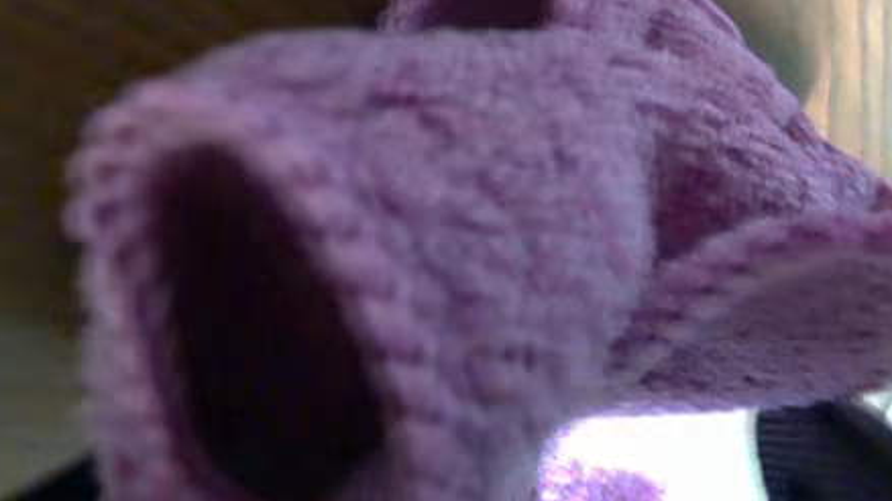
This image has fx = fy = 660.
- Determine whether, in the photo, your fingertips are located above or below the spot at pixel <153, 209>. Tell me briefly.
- In the photo, the fingertips are below the spot at pixel <153, 209>.
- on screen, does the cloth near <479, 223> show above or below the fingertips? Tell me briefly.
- The cloth near <479, 223> appears above the fingertips in the photo.
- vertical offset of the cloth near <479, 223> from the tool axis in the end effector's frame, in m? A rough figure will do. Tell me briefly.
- Go 0.04 meters up.
